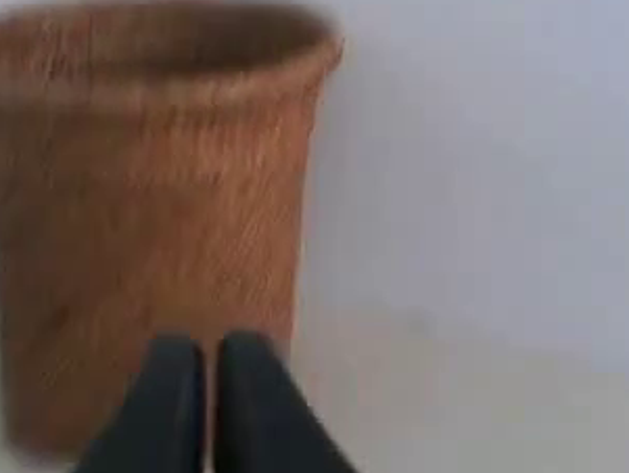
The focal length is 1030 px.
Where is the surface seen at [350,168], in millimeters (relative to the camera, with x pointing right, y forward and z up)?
(27, 774, 51)

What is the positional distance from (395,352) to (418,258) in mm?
73

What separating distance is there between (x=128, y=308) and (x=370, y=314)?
0.849 feet

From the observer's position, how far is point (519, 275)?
0.762 meters

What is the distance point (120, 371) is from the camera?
24.49 inches

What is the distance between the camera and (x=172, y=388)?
0.336 feet

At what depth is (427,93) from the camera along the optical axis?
0.723m

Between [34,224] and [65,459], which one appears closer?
[34,224]

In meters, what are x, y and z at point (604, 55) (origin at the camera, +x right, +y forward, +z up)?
(0.183, 0.666, 0.115)

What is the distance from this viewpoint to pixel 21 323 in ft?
2.039

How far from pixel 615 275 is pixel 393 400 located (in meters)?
0.175

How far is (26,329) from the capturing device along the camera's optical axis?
0.622 meters

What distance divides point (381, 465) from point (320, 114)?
255 mm

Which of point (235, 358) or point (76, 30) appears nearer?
point (235, 358)

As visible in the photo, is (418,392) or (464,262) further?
(464,262)

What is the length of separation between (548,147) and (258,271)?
0.223 metres

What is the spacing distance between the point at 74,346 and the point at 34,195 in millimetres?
101

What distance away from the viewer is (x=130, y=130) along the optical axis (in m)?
0.533

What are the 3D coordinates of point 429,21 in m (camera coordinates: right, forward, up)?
(0.078, 0.698, 0.145)

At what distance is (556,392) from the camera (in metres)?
0.729

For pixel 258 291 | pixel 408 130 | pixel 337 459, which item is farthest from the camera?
pixel 408 130

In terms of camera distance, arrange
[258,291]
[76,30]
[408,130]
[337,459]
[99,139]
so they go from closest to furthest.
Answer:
[337,459] → [99,139] → [258,291] → [76,30] → [408,130]

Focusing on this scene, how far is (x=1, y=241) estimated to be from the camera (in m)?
0.606
